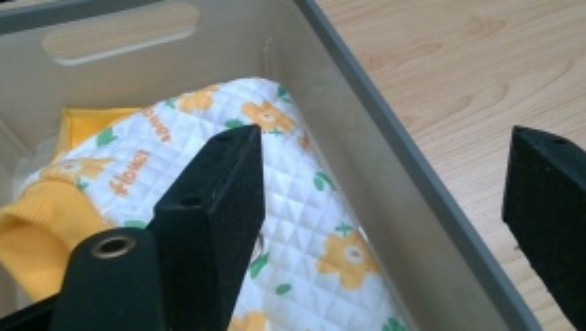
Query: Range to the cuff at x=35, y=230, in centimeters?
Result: Close to 21.7 centimeters.
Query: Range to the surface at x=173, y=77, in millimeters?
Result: That's 293 millimeters.
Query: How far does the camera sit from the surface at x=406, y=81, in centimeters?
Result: Roughly 32.4 centimeters from the viewpoint.
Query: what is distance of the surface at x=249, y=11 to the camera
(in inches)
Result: Close to 11.0 inches.
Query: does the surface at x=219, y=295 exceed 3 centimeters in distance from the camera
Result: Yes.
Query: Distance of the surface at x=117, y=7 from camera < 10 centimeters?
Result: No.
